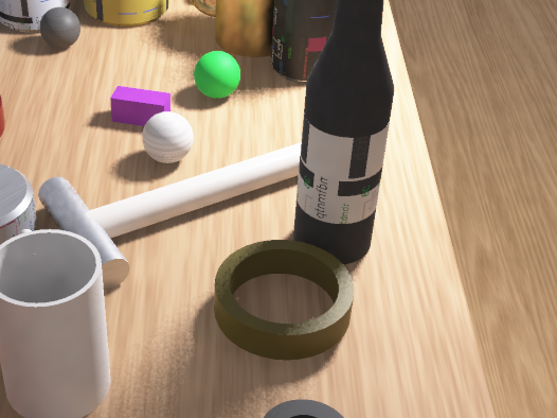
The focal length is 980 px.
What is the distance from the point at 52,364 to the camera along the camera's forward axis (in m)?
0.570

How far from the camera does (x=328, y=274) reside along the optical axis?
0.700 m

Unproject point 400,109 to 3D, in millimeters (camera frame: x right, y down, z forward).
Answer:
(112, -91, 910)

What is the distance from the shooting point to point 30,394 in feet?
1.926

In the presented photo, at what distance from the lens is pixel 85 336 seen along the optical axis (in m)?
0.571

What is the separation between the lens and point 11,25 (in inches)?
38.61

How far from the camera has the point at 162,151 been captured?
2.624 ft

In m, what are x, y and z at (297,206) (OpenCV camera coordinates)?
(0.014, -0.002, 0.732)

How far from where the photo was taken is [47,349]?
561 mm

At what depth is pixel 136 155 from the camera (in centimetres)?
83.1

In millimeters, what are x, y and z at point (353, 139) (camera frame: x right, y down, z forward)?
(50, -47, 665)

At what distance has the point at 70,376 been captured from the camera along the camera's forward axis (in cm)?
58.1
